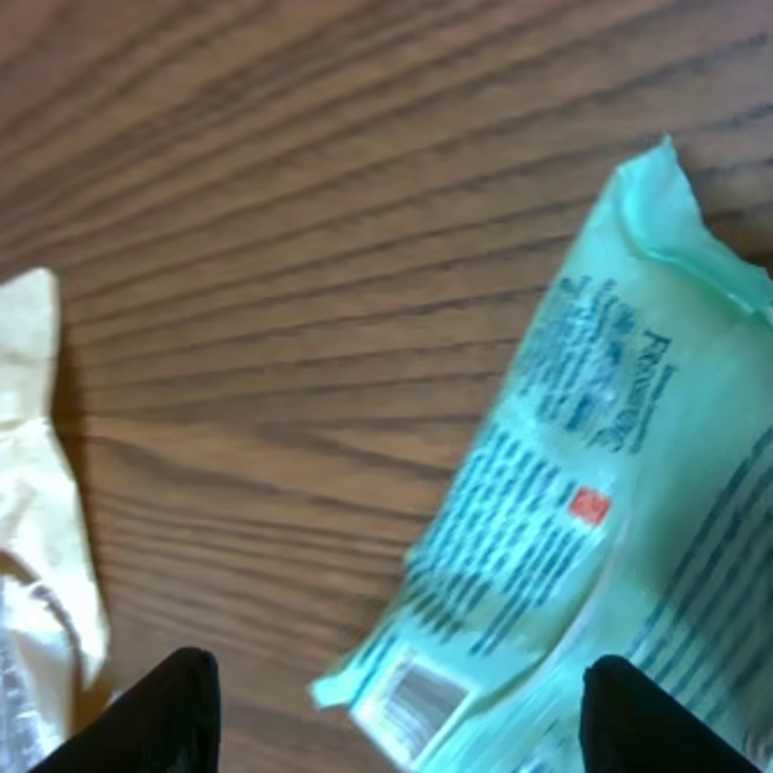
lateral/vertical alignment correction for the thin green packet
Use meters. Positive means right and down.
[+0.043, -0.018]
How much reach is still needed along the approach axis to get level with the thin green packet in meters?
0.013
